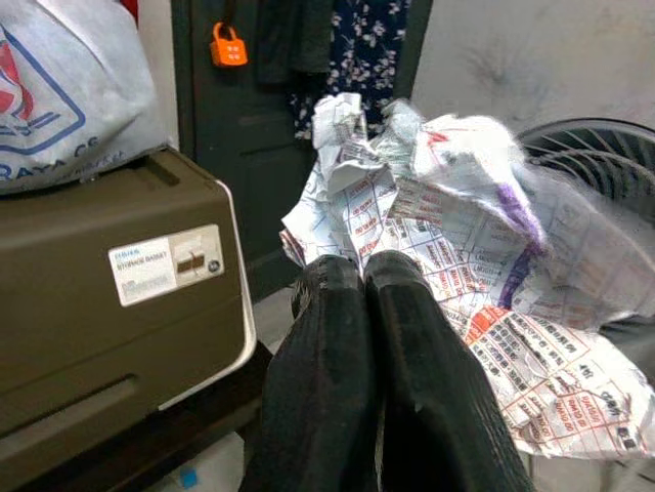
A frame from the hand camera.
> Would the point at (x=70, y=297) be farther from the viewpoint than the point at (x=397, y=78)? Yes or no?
No.
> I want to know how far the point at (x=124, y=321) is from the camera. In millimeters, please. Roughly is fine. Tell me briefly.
I'd say 359 mm.
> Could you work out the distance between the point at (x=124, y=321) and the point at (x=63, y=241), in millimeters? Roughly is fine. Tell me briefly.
Estimated: 83 mm.
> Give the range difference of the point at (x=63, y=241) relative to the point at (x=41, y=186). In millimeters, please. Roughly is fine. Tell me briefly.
Depth difference is -63 mm.
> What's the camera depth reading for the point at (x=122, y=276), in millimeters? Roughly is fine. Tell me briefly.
Roughly 350 mm.
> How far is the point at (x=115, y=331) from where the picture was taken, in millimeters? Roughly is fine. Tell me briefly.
The depth is 355 mm.
